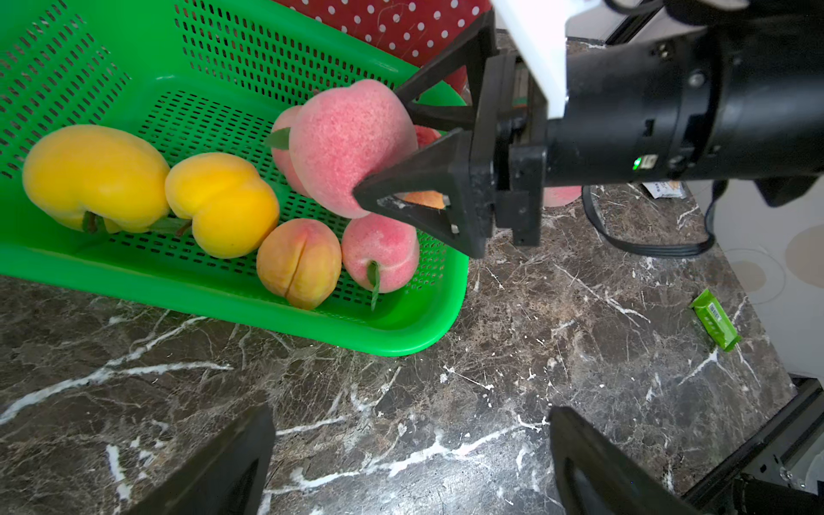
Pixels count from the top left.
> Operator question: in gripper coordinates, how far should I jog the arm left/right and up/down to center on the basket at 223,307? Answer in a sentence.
It's 11.7 cm left and 2.0 cm down.
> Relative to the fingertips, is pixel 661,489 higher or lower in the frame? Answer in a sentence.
In the frame, pixel 661,489 appears lower than the fingertips.
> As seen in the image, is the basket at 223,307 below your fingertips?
No.
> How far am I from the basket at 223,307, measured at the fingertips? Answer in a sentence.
The basket at 223,307 is 14.7 cm away.
